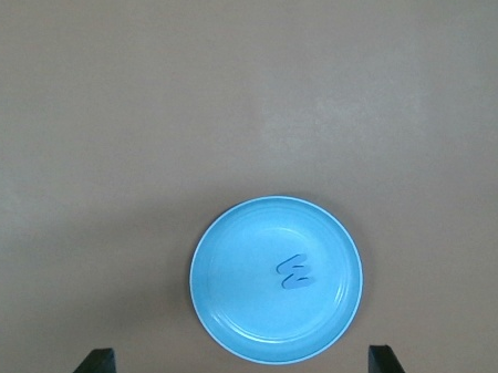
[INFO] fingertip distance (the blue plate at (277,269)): 343 millimeters.
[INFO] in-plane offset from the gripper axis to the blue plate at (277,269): Right 21 millimeters and down 65 millimeters.
